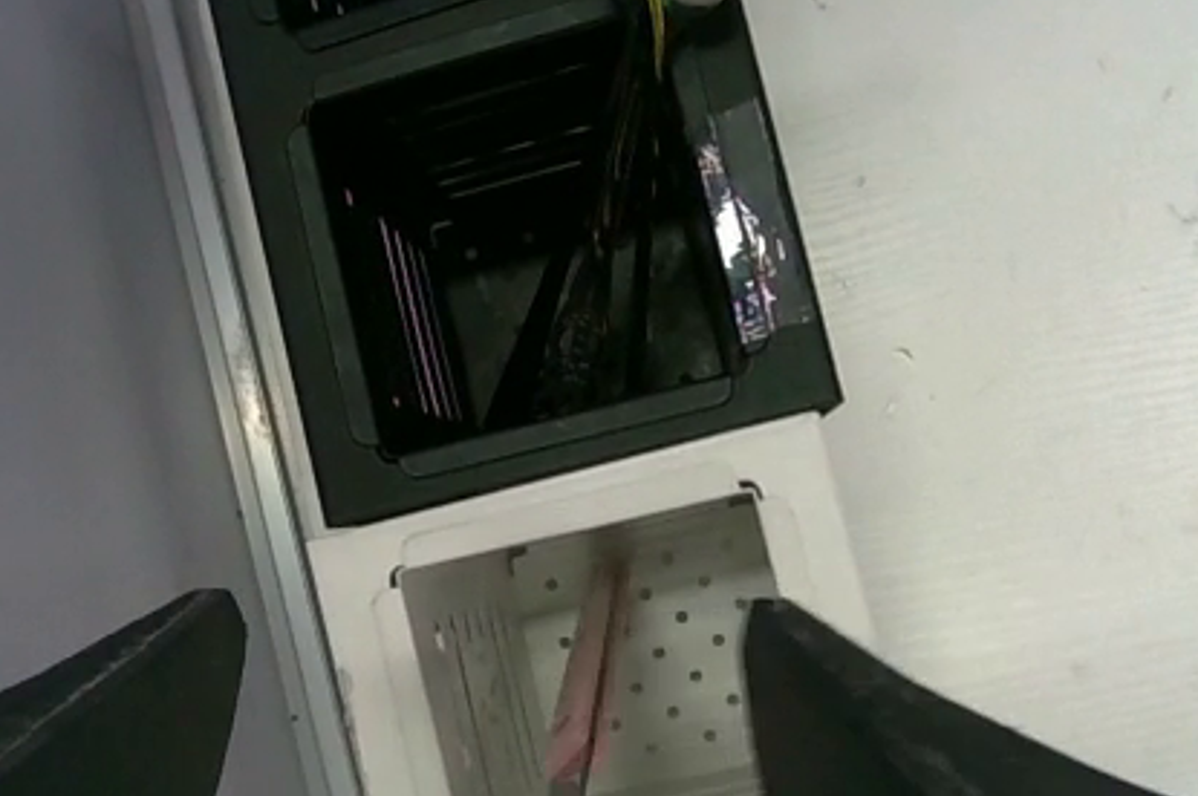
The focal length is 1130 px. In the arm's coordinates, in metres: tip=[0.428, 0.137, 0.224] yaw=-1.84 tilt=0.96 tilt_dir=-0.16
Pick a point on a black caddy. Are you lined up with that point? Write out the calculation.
Black caddy: pixel (604, 434)
Going straight down, the gripper lands at: (612, 593)
Gap right in the picture ≈ 0.007 m
Gap up in the picture ≈ 0.033 m
Picture right, in the arm's axes = (cos(yaw), sin(yaw)) = (cos(-1.84), sin(-1.84)) = (-0.266, -0.964)
Picture up, in the arm's axes = (-sin(yaw), cos(yaw)) = (0.964, -0.266)
Move = gap right · picture right + gap up · picture up = 0.007 · (-0.266, -0.964) + 0.033 · (0.964, -0.266) = (0.030, -0.016) m
New position = tip + move = (0.428, 0.137) + (0.030, -0.016) = (0.458, 0.121) m
Length of the move = √(0.030² + (-0.016)²) = 0.034 m
Lined up (within 0.02 m)? 0.034 ≥ 0.02, so no
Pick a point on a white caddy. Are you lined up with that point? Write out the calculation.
White caddy: pixel (547, 526)
Going straight down, the gripper lands at: (612, 593)
Gap right in the picture ≈ -0.004 m
Gap up in the picture ≈ 0.015 m
Picture right, in the arm's axes = (cos(yaw), sin(yaw)) = (cos(-1.84), sin(-1.84)) = (-0.266, -0.964)
Picture up, in the arm's axes = (-sin(yaw), cos(yaw)) = (0.964, -0.266)
Move = gap right · picture right + gap up · picture up = -0.004 · (-0.266, -0.964) + 0.015 · (0.964, -0.266) = (0.016, 0.000) m
New position = tip + move = (0.428, 0.137) + (0.016, 0.000) = (0.444, 0.137) m
Length of the move = √(0.016² + 0.000²) = 0.016 m
Lined up (within 0.02 m)? 0.016 < 0.02, so yes
